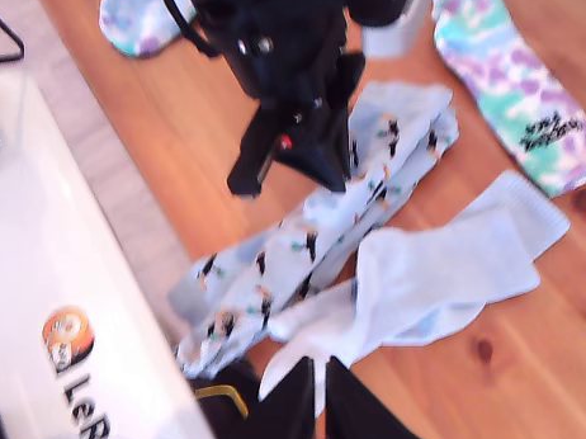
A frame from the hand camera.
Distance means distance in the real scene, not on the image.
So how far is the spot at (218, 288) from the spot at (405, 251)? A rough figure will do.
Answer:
Approx. 146 millimetres.
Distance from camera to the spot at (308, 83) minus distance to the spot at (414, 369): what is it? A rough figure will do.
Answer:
Approx. -102 millimetres.
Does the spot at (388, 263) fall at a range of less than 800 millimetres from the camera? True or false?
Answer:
True.
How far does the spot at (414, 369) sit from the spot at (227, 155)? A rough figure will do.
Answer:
Approx. 242 millimetres.
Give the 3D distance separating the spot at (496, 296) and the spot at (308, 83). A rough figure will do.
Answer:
Approx. 220 millimetres.
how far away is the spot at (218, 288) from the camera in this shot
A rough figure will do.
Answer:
Approx. 447 millimetres.
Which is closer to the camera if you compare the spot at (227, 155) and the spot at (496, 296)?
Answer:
The spot at (496, 296).
